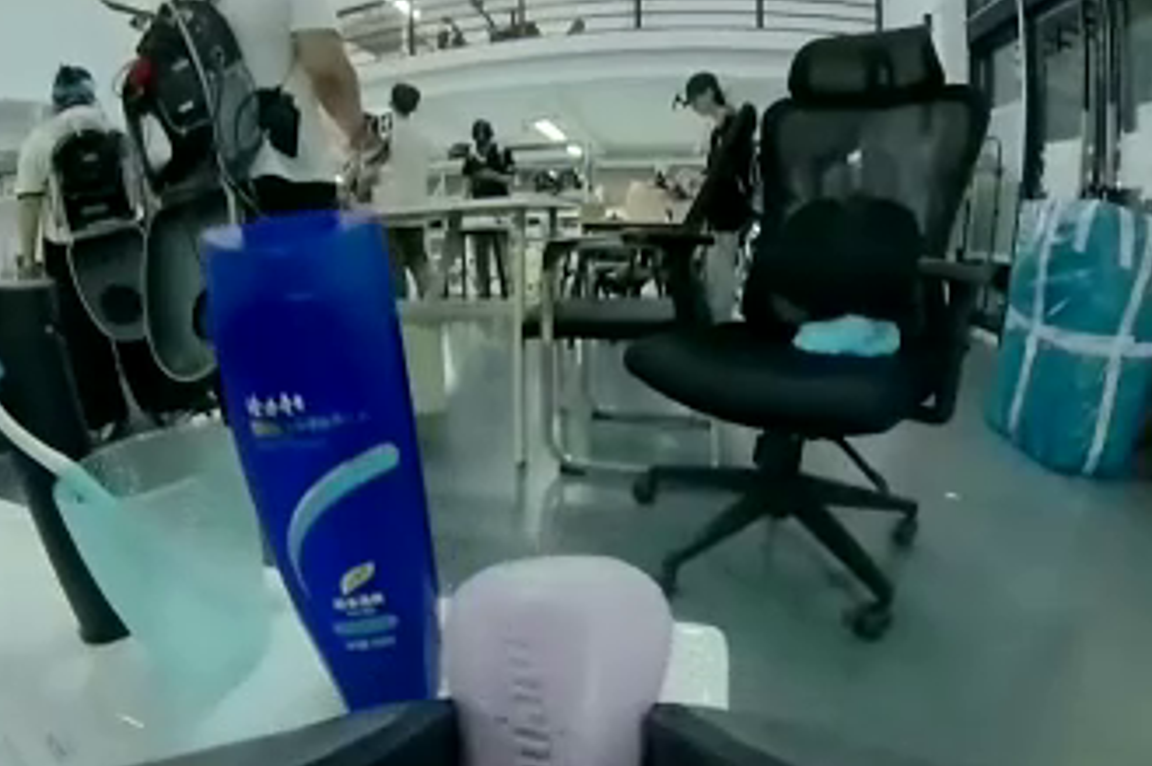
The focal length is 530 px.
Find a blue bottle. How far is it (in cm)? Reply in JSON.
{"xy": [302, 323], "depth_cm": 13.3}
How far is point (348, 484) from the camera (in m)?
0.154
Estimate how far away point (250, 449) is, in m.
0.142
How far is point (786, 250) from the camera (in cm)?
108.5
